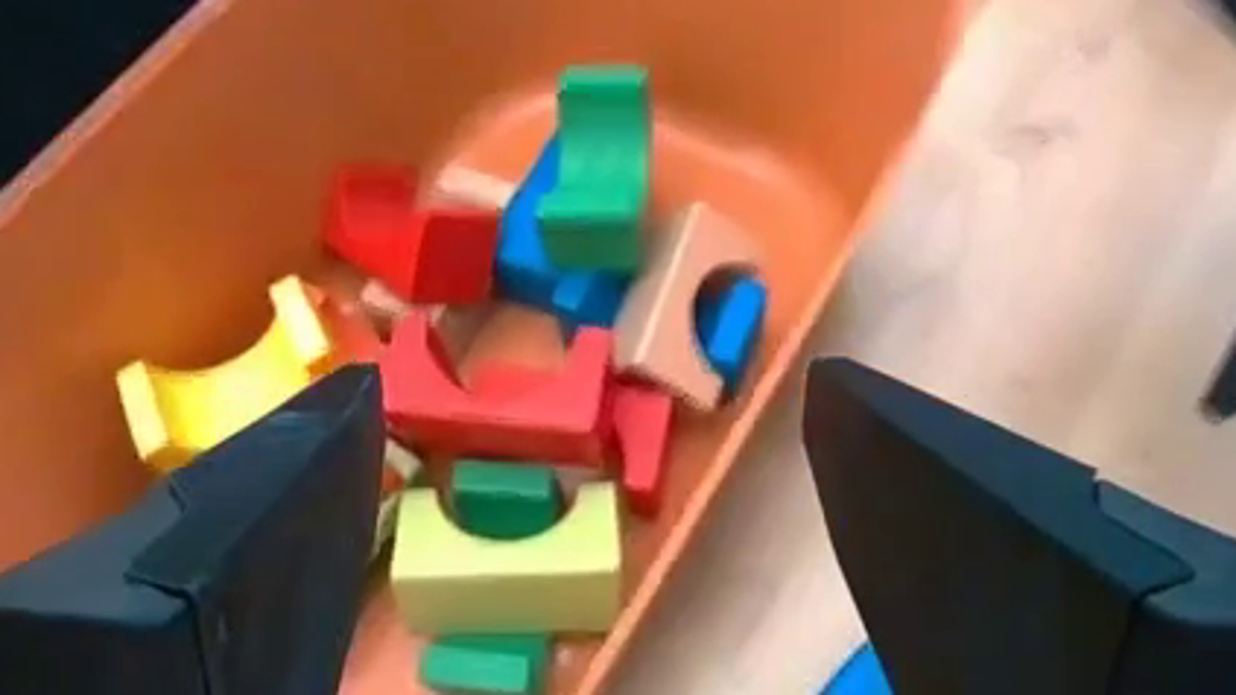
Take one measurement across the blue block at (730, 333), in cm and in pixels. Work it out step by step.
Physical span ~ 3.3 cm
Opposite edges: (730, 284), (730, 392)
Span in the image = 392 - 284 = 108 px
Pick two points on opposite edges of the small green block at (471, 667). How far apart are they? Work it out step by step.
Physical span ~ 3.3 cm
Opposite edges: (422, 667), (547, 667)
Span in the image = 547 - 422 = 125 px
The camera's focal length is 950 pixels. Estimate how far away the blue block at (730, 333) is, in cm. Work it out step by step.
Depth = focal length * physical span / span in the image = 950 * 3.3 / 108 = 29.0 cm
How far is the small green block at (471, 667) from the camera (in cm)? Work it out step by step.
Depth = focal length * physical span / span in the image = 950 * 3.3 / 125 = 25.1 cm
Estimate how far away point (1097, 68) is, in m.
0.34
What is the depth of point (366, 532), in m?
0.10
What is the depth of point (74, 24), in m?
1.37
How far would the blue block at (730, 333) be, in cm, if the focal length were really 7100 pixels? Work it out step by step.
Depth = focal length * physical span / span in the image = 7100 * 3.3 / 108 = 216.9 cm
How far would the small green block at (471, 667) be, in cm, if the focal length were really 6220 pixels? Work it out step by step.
Depth = focal length * physical span / span in the image = 6220 * 3.3 / 125 = 164.2 cm
